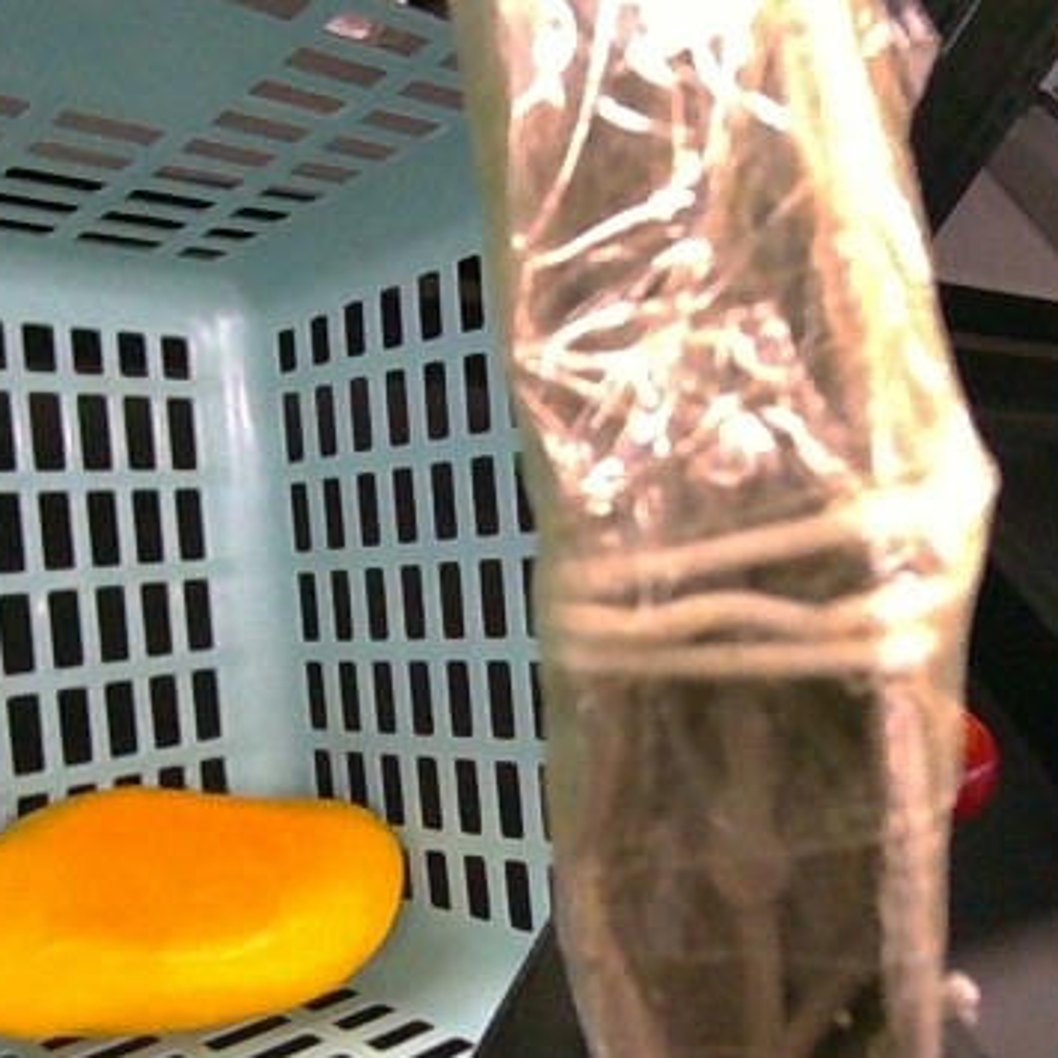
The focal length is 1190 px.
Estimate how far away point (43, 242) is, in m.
0.306
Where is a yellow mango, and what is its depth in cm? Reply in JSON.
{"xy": [132, 907], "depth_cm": 28.8}
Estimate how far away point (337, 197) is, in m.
0.298
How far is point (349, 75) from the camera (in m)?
0.248
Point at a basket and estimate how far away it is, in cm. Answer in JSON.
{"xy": [72, 444], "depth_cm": 32.4}
